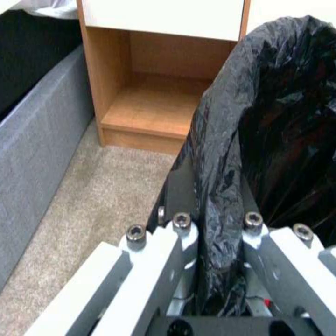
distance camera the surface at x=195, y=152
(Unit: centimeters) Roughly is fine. About 12 cm
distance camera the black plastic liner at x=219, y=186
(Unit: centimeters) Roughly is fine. About 10 cm
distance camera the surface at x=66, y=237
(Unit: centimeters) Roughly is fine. About 54 cm
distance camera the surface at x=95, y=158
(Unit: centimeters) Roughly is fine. About 71 cm
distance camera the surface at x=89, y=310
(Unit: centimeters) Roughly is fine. About 7 cm
